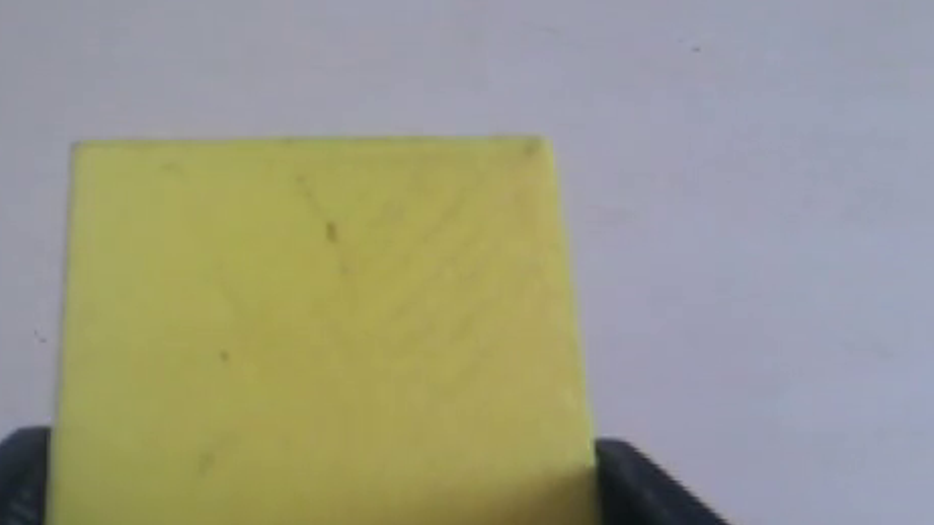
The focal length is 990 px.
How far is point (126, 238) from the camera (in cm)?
10.5
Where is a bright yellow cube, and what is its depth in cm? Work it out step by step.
Pixel: (323, 446)
Opposite edges: (60, 408), (582, 387)
Size in pixels = sqrt((582 - 60)^2 + (408 - 387)^2) = 522 px
Actual size ≈ 5.3 cm
Distance = focal length * actual size / size in pixels = 990 * 5.3 / 522 = 10.1 cm
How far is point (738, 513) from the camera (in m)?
0.303
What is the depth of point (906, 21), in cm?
34.5
